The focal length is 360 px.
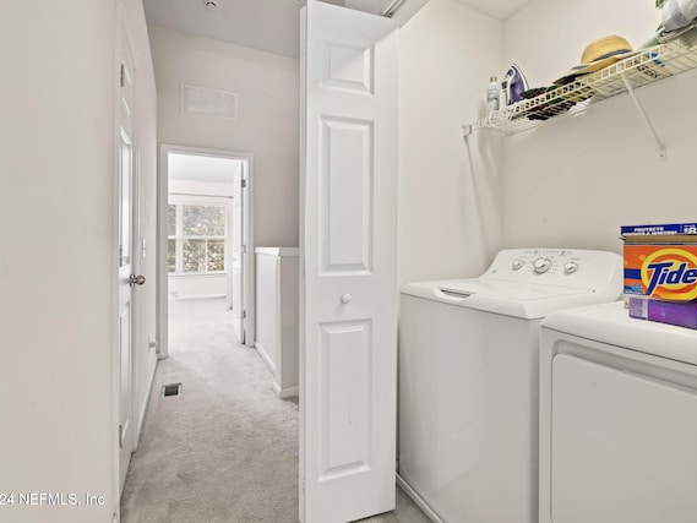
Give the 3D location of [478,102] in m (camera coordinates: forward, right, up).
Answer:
(1.84, 0.67, 0.82)

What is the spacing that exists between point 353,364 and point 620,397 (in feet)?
3.03

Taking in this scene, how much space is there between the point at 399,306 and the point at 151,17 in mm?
3489

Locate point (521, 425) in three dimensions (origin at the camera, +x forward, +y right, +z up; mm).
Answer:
(1042, 511, -484)

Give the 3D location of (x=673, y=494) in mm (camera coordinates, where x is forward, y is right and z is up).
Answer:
(678, 634, -454)

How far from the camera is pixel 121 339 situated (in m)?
1.67

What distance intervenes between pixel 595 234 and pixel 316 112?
128 centimetres

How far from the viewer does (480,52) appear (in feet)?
6.10

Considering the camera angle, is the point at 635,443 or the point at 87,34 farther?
the point at 87,34

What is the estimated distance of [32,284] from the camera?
0.71m

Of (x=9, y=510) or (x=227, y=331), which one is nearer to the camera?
(x=9, y=510)

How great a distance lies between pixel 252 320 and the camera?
3.90 meters

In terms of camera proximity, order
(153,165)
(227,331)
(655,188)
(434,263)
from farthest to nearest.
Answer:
1. (227,331)
2. (153,165)
3. (434,263)
4. (655,188)

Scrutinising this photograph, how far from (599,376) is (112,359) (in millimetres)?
1568

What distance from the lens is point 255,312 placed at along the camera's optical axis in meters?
3.87

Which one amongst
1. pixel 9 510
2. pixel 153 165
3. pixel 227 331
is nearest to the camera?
pixel 9 510

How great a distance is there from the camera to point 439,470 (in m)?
1.41

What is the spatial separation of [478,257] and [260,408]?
1.79 meters

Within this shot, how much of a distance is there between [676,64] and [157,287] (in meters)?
3.88

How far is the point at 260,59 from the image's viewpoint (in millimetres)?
3769

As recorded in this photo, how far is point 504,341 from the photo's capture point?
1.10 m

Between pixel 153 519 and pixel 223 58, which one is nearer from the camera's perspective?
pixel 153 519

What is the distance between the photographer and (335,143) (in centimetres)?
142
